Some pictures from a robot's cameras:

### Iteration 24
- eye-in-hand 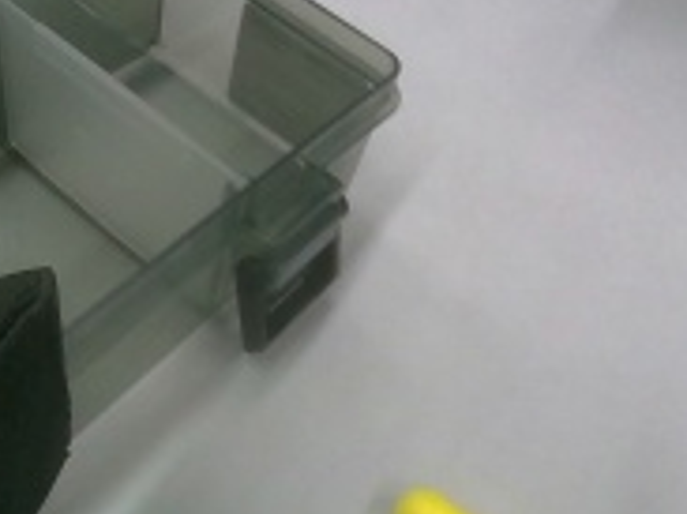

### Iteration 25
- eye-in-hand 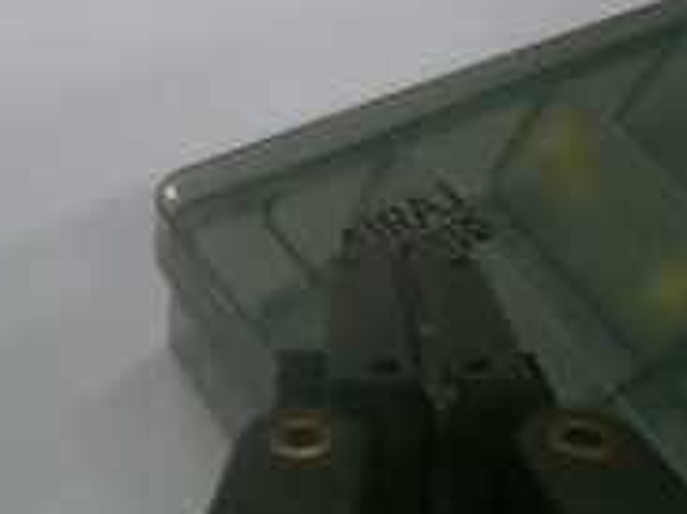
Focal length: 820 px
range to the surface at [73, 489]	147 mm
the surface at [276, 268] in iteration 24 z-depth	143 mm
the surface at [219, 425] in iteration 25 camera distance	161 mm
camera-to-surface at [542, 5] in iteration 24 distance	265 mm
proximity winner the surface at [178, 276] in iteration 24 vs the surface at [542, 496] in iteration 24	the surface at [178, 276] in iteration 24
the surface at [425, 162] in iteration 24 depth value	209 mm
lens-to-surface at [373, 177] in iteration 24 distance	202 mm
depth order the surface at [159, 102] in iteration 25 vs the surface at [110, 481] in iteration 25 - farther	the surface at [159, 102] in iteration 25
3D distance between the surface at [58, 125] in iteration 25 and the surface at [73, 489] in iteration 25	90 mm
